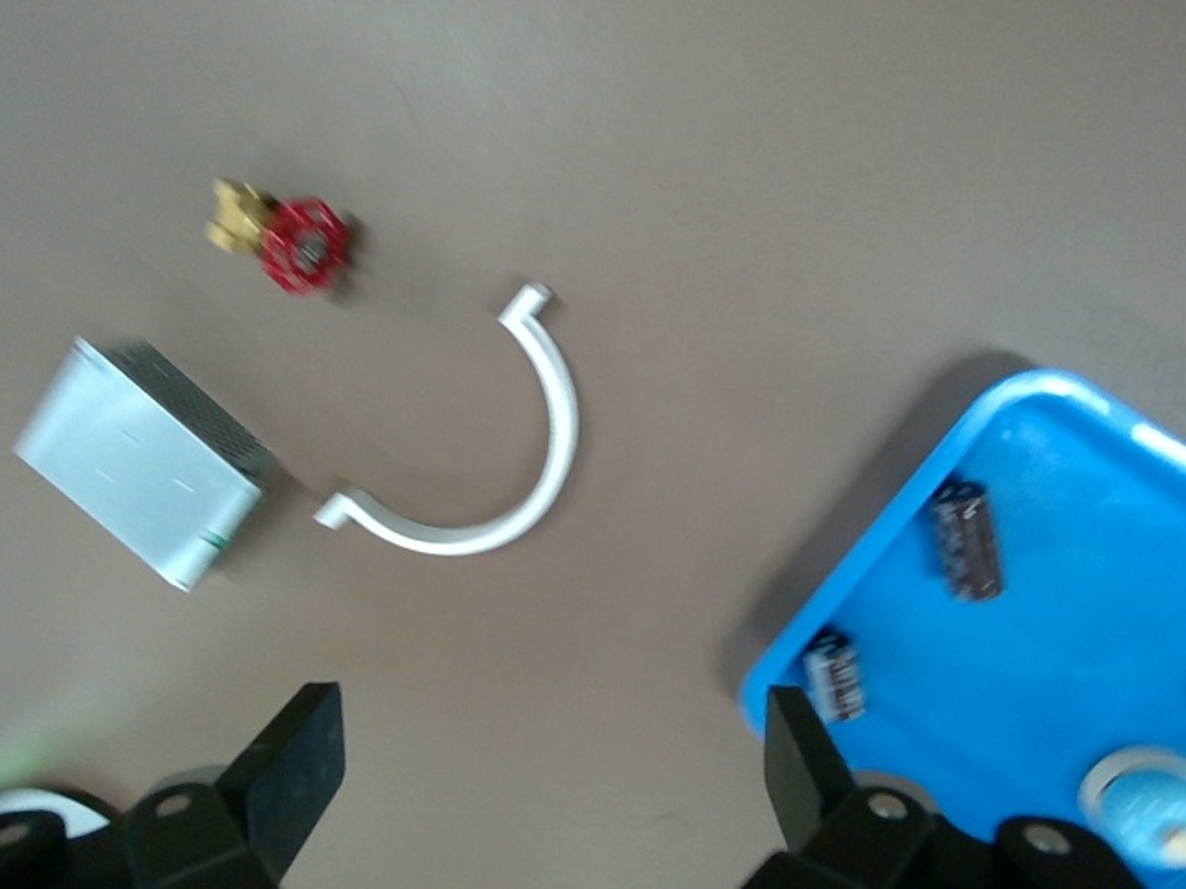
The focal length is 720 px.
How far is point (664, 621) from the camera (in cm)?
45.3
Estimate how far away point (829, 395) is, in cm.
39.7
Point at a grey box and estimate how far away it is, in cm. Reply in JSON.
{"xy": [139, 463], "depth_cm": 42.9}
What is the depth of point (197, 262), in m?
0.43
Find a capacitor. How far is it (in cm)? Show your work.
Pixel: (836, 673)
Edge pixels: (824, 635), (846, 721)
Apparent span = sqrt((846 - 824)^2 + (721 - 635)^2) = 89 px
Actual span ≈ 5.1 cm
Distance from the camera = focal length * actual span / apparent span = 720 * 5.1 / 89 = 41.3 cm
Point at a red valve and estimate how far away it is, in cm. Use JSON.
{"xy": [295, 245], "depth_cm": 37.7}
